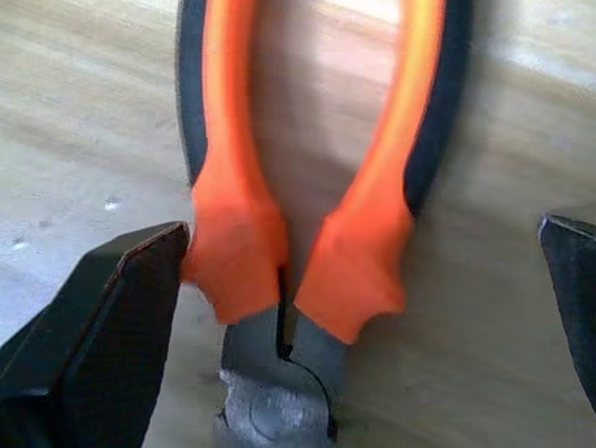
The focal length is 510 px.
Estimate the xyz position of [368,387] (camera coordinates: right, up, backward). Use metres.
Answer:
(0.014, -0.033, -0.106)

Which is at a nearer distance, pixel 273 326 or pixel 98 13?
pixel 273 326

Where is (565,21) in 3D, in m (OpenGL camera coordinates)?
(0.053, 0.040, -0.097)

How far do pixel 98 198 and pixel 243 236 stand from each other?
46 millimetres

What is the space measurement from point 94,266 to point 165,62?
0.054m

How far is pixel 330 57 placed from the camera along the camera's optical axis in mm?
103

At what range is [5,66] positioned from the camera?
0.116 metres

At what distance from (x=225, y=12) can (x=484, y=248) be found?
2.66 inches

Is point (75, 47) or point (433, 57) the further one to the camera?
point (75, 47)

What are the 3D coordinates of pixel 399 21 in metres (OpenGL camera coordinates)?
(0.020, 0.041, -0.100)

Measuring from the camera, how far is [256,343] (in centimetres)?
8.7

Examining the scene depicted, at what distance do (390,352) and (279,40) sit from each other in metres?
0.068

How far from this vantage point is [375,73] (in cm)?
10.1

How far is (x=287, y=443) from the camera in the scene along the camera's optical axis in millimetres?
93

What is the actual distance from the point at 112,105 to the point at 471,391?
9.7 cm

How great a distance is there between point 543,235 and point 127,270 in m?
0.074

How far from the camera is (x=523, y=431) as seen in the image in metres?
0.102

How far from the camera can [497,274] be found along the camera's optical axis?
4.02 inches

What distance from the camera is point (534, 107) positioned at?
0.099 metres

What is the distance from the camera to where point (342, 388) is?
10.6 cm
